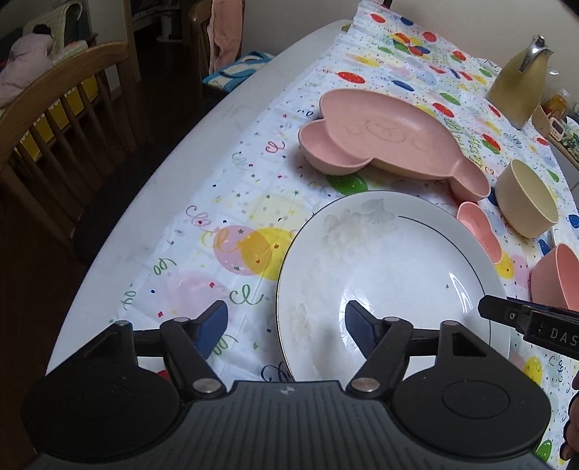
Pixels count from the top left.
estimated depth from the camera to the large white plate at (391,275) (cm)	21.4
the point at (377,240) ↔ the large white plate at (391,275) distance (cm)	3.2
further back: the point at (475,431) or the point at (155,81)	point at (155,81)
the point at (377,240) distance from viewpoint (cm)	22.4
